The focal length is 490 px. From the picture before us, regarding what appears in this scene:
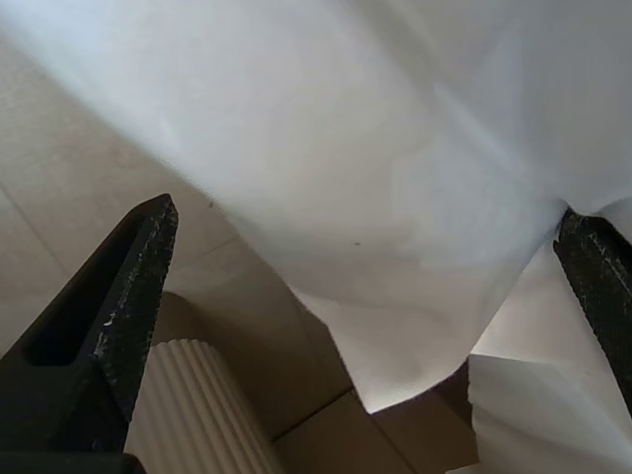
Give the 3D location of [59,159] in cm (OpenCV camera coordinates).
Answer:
(-23.4, -7.1, 46.0)

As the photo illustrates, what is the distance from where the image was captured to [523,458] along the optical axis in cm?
28.2

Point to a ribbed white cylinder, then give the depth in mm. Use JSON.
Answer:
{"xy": [200, 424], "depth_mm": 399}

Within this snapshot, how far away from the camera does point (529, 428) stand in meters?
0.250

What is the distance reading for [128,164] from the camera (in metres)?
0.490

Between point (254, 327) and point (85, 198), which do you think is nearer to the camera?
point (85, 198)

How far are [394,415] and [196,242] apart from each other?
1.362 feet

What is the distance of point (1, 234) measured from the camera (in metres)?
0.463

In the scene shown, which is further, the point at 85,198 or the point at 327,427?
the point at 327,427

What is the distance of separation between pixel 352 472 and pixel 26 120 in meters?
0.590

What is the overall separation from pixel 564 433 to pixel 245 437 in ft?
0.844

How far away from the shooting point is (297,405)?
0.761 m

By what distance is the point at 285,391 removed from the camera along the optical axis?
73.4 cm

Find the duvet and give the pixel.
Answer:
(383, 158)

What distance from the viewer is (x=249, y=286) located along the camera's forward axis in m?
0.617

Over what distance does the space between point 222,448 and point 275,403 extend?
0.368 meters

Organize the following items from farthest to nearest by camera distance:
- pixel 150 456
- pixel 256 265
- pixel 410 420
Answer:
pixel 410 420 → pixel 256 265 → pixel 150 456

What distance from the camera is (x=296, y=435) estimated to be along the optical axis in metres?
0.758

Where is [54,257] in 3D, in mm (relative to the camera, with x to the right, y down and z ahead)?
(-257, 20, 495)
